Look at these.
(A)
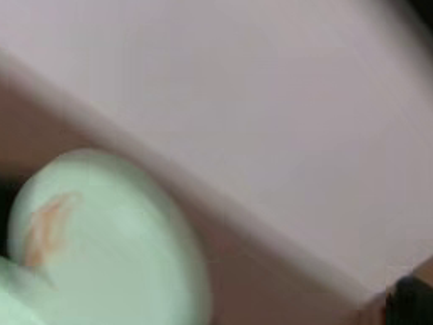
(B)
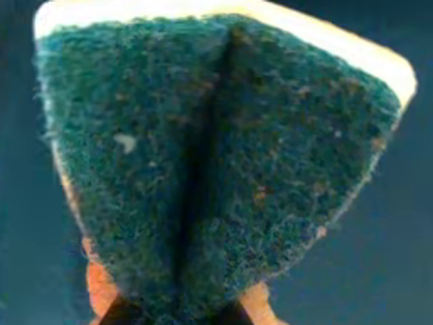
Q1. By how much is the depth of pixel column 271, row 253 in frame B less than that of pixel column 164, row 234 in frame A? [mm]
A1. 440

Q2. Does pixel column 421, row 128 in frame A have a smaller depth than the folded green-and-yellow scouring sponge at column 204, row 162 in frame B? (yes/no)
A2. no

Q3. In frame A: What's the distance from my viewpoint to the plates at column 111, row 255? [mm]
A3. 487

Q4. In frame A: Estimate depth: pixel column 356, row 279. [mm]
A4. 1147

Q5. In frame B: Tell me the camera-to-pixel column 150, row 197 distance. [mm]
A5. 78

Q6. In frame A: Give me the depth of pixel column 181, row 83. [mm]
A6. 700

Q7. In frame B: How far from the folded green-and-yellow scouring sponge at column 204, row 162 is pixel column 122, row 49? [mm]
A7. 20

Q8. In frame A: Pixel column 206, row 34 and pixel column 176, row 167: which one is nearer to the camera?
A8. pixel column 206, row 34

